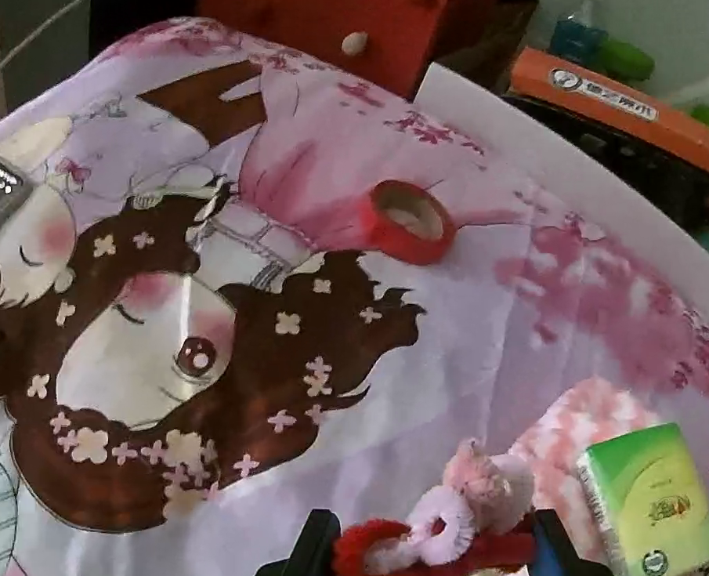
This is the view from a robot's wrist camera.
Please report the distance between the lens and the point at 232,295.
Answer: 22.6 centimeters.
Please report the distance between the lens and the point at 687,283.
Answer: 35.7 centimeters.
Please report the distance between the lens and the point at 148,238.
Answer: 23.5 centimeters.
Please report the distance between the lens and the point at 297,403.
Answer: 20.1 centimeters.
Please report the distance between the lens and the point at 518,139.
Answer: 38.5 centimeters.
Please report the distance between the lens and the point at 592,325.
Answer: 28.4 centimeters.
